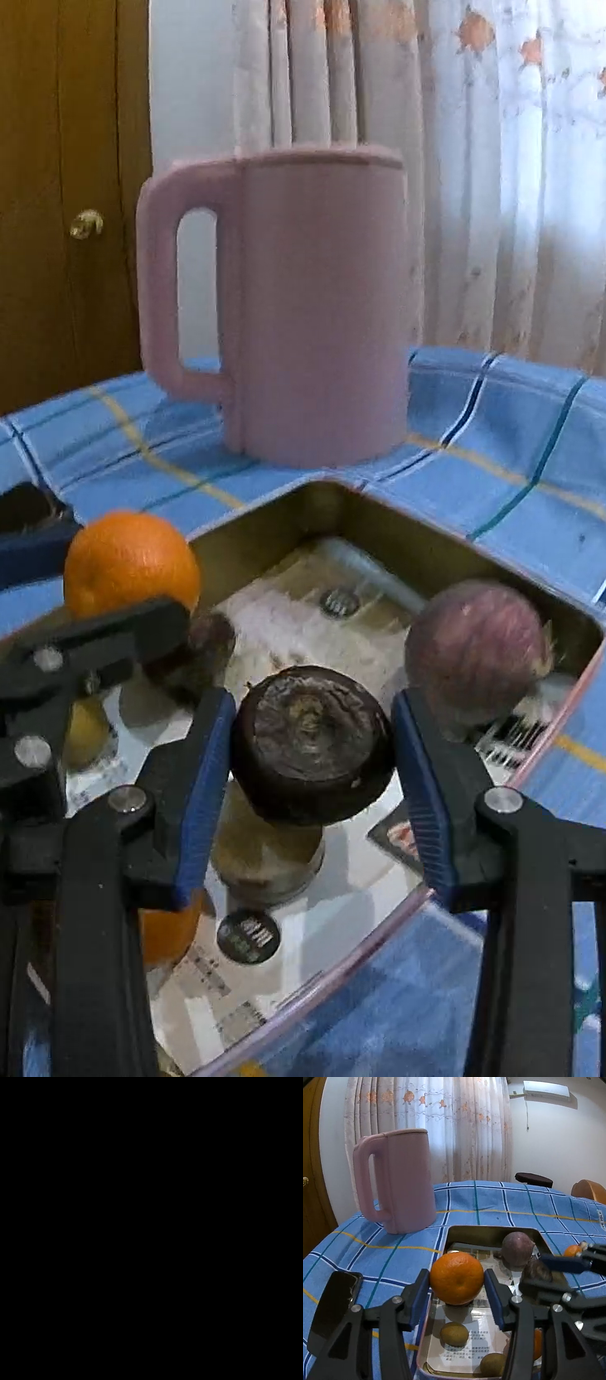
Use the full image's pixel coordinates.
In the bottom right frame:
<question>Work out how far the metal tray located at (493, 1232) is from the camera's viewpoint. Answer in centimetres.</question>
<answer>around 22 cm</answer>
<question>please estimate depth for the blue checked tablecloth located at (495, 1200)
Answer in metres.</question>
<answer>around 0.37 m</answer>
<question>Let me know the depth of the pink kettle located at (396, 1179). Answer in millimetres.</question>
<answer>around 240 mm</answer>
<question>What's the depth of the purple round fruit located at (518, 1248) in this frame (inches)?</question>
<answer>around 7 in</answer>
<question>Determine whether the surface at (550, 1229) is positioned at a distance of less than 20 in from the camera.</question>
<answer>yep</answer>
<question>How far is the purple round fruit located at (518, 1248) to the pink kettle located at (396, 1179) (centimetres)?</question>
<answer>around 23 cm</answer>
